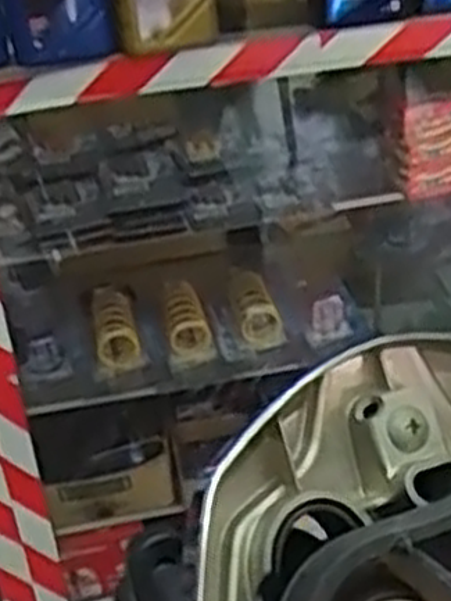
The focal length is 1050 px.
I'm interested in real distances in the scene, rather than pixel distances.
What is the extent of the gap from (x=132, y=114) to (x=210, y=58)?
28.8 cm

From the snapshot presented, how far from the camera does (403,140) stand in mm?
1337

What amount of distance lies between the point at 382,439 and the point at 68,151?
1.344 metres

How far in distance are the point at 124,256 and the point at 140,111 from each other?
30.9 cm

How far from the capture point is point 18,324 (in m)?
2.390

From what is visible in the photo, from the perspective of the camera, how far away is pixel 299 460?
256mm

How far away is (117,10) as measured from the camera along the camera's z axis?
3.898 feet

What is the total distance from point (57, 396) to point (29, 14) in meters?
0.546

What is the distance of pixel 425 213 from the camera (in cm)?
293.5

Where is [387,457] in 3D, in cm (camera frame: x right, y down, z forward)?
(3.9, 3.8, 25.0)

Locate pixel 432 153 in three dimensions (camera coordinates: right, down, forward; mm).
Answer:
(261, -184, 1331)

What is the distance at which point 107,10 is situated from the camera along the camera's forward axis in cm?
118.6

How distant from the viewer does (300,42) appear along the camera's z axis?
1.224 m

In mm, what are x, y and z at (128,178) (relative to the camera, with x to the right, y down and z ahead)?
(-122, -153, 1360)

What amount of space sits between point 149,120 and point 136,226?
0.774 ft

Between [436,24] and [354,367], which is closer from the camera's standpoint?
[354,367]

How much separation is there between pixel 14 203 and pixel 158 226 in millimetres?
193

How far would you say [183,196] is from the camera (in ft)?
4.644

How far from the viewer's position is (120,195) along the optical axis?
136.0 centimetres
